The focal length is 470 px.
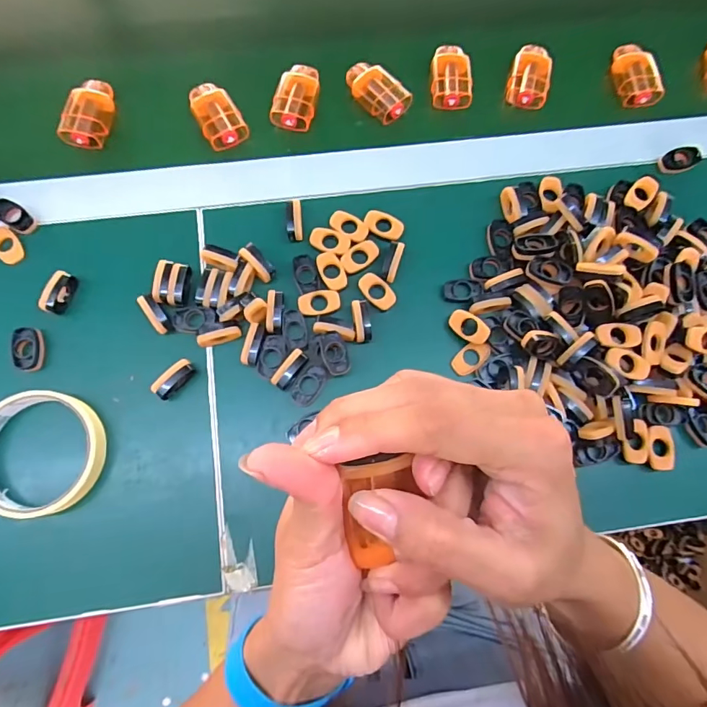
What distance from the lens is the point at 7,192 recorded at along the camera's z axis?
14.90 inches

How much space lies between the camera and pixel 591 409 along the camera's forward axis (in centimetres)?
35.4

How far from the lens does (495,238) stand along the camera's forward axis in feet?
1.286

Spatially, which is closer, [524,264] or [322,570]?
[322,570]

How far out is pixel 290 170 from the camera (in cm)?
41.0

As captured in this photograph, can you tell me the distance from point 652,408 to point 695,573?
2.841 feet

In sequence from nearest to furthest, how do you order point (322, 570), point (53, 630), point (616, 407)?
point (322, 570)
point (616, 407)
point (53, 630)

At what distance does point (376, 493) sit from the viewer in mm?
161

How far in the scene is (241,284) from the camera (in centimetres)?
36.3

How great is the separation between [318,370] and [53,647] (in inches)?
39.93

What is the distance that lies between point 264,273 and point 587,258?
253 mm

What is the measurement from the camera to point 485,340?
0.361 m

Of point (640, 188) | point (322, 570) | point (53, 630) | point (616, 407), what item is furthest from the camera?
point (53, 630)

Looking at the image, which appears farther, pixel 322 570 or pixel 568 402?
pixel 568 402

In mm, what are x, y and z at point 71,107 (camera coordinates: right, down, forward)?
(-242, -212, 404)

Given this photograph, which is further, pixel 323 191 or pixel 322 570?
pixel 323 191

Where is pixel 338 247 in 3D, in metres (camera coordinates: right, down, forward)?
(-0.012, -0.086, 0.378)

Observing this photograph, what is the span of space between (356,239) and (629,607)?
0.971 feet

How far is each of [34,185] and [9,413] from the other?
18.4 cm

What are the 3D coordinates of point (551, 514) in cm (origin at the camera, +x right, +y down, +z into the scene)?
(6.7, 5.4, 15.9)

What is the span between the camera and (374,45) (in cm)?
79.0

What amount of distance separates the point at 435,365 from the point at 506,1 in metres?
0.623

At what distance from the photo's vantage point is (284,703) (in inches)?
8.07
